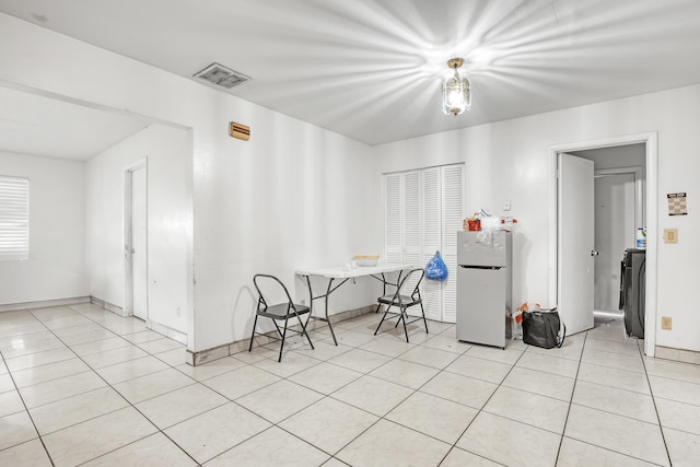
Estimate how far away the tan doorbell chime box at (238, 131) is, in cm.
351.4
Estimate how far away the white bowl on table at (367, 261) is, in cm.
452.7
